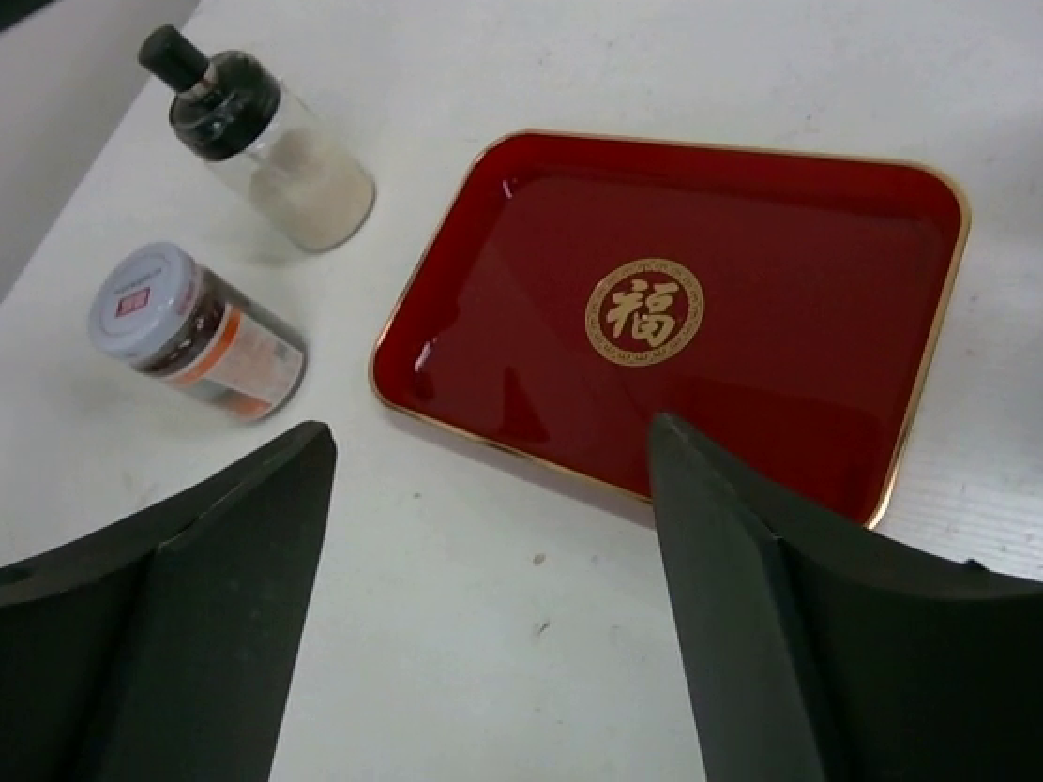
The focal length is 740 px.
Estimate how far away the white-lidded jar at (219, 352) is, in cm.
36.7
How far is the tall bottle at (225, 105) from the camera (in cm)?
38.3
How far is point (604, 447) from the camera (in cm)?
31.5
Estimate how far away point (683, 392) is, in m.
0.311
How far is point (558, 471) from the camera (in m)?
0.304
